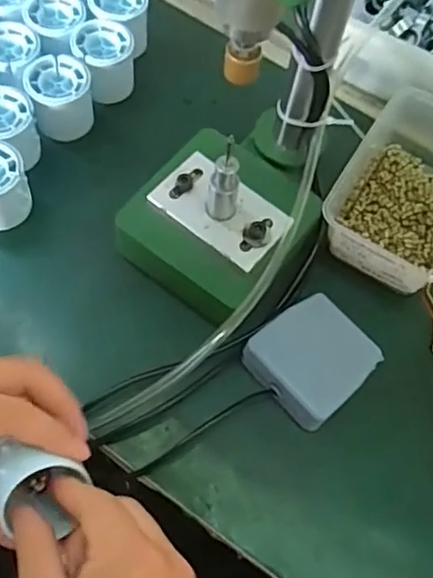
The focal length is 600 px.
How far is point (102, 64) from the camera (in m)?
0.526
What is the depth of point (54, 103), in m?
0.504
